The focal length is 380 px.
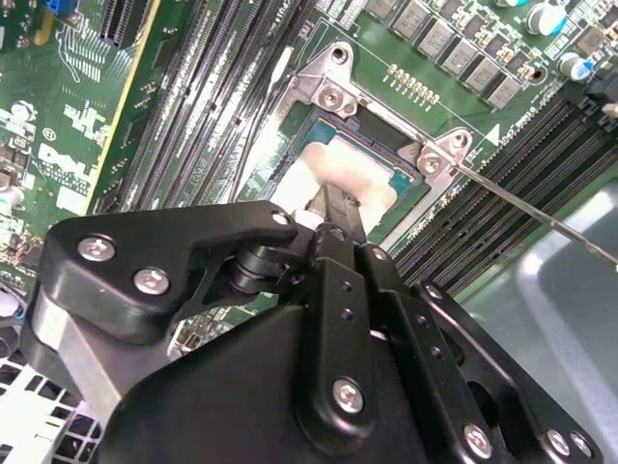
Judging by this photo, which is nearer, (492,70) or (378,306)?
(378,306)

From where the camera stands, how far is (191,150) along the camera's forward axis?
0.154m

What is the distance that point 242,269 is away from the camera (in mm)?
107

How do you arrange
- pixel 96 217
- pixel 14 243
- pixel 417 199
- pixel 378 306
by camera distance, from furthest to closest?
pixel 14 243
pixel 417 199
pixel 378 306
pixel 96 217

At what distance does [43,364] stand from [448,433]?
0.251 ft

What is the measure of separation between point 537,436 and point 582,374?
0.237 feet

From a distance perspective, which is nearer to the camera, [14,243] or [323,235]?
[323,235]

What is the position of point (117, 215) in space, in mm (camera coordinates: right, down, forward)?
(-39, -3, 78)

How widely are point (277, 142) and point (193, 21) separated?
50 mm

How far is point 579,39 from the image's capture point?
0.126m

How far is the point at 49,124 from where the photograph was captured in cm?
15.3

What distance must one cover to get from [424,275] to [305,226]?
8.5cm

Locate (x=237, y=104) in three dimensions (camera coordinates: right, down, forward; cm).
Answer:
(-2.7, -4.7, 14.4)

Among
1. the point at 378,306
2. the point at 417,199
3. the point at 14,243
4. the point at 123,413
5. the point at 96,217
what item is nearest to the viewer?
the point at 123,413

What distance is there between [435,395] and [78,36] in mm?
158

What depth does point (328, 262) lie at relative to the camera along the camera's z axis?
0.097m

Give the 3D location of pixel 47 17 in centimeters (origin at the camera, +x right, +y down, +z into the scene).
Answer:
(-8.5, -6.9, 12.3)

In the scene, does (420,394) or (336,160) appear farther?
(336,160)

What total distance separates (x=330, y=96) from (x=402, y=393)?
10.1 cm

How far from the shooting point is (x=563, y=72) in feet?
0.428

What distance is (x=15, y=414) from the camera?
22.0 cm

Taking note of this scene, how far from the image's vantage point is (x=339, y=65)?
0.439ft

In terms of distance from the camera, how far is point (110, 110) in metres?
0.149
